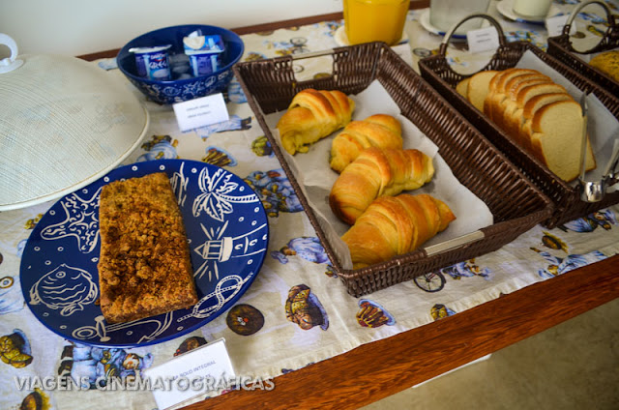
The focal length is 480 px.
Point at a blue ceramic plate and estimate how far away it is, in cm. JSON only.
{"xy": [210, 247], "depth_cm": 53.0}
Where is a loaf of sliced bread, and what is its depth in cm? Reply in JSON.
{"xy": [533, 116], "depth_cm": 60.9}
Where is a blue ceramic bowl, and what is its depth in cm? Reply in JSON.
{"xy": [184, 84], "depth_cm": 66.3}
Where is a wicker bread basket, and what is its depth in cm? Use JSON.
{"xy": [434, 124], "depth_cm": 64.4}
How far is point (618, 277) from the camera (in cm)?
52.9
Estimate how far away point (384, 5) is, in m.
0.753
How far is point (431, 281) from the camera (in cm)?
52.0
